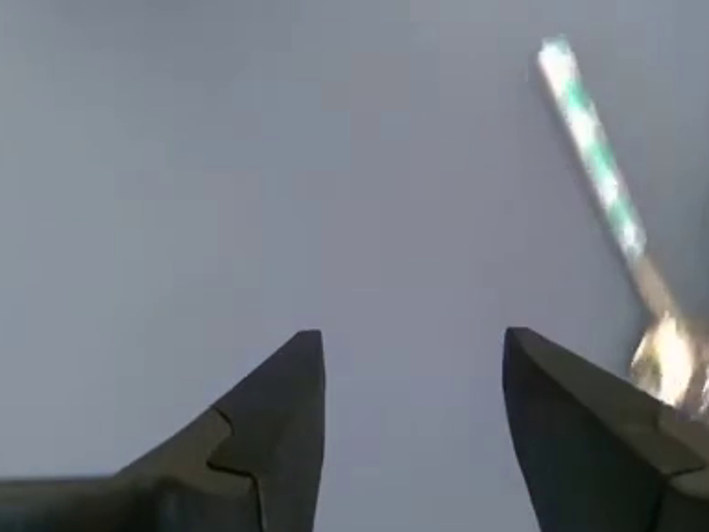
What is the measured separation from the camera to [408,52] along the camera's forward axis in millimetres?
274

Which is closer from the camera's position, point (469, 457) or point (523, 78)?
point (469, 457)

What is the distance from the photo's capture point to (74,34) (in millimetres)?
271

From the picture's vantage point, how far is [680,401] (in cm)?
23.3

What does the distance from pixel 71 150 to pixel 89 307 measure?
0.070 meters

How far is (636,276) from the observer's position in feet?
0.821

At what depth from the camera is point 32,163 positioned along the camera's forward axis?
9.97 inches

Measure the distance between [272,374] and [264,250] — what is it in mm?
162

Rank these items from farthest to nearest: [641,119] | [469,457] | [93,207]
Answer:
[641,119], [93,207], [469,457]

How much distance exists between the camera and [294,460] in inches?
3.13

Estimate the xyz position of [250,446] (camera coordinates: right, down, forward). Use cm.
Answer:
(-1.2, 2.0, 6.7)

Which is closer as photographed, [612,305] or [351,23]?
[612,305]

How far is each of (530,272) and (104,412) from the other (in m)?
0.177

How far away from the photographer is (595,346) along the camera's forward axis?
242mm

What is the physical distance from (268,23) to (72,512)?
10.70 inches

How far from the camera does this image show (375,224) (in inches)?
9.91

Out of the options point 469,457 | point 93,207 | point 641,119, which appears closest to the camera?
point 469,457

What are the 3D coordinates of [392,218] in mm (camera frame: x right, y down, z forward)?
(16, -20, 253)

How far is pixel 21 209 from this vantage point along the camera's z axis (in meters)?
0.248

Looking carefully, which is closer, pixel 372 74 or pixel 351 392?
pixel 351 392

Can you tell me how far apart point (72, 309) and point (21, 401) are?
3.9cm

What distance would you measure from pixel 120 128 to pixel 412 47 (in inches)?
5.29

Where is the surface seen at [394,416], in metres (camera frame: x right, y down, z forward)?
(0.015, 0.058, 0.232)
